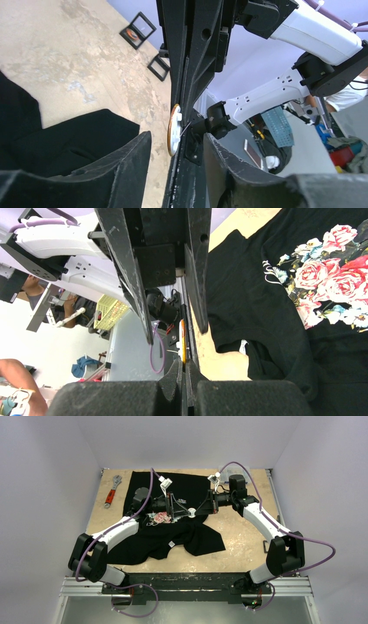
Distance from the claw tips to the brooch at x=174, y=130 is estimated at 0.5 centimetres.
